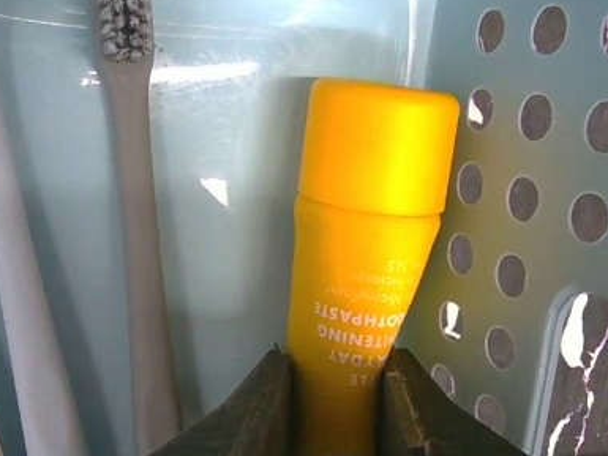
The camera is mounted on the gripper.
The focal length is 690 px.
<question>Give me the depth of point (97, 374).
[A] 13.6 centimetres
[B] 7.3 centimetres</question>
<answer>A</answer>
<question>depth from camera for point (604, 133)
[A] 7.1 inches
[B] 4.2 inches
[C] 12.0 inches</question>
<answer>B</answer>
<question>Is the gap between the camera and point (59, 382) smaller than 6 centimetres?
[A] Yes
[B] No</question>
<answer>B</answer>
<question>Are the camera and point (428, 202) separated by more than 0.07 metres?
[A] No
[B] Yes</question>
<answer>B</answer>
